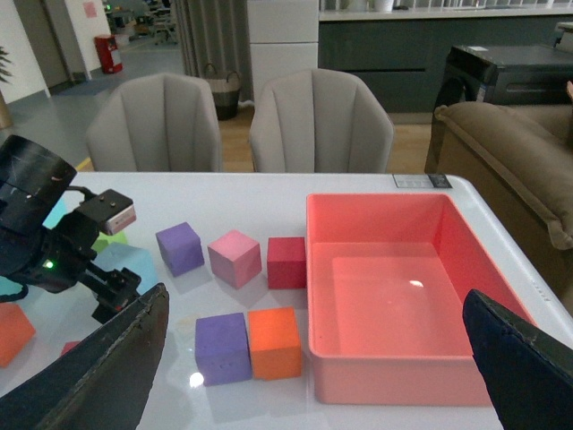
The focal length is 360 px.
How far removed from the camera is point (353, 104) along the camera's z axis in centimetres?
121.5

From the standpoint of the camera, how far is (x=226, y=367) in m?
0.42

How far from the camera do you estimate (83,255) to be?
1.202 feet

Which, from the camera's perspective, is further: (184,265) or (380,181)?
(380,181)

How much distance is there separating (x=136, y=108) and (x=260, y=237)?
81.2cm

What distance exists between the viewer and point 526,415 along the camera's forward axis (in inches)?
3.04

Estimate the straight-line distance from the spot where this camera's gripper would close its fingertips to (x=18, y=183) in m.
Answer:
0.31

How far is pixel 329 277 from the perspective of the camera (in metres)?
0.59

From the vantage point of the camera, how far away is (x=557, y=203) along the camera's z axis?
925mm

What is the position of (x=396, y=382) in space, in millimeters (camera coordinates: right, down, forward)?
(116, 174, 377)

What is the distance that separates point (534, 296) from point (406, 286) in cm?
19.8

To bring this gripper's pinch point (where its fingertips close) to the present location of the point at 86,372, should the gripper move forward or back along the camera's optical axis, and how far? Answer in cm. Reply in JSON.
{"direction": "back", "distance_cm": 3.4}

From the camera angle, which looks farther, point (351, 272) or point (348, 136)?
point (348, 136)

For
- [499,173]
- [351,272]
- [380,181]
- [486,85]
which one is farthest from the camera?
[486,85]

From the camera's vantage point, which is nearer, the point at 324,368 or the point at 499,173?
the point at 324,368

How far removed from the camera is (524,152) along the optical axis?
3.675 feet

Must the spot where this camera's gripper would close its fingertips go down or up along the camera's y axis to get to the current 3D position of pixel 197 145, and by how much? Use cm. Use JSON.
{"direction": "up", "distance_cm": 27.2}

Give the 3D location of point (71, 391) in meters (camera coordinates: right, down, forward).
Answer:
(-0.038, 0.030, 0.062)

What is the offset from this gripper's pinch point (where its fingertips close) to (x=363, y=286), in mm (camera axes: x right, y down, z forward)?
(114, 85, 472)

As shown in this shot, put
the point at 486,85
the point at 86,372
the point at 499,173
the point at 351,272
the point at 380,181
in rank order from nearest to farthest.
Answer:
the point at 86,372, the point at 351,272, the point at 380,181, the point at 499,173, the point at 486,85

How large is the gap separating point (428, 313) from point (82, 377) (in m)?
0.53

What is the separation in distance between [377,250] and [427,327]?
0.18 meters

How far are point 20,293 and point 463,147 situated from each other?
5.152 feet

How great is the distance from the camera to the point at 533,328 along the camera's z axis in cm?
8.2

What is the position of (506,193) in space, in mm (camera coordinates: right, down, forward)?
(718, -83, 1158)

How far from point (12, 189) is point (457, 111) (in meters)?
1.64

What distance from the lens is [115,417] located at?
0.07 meters
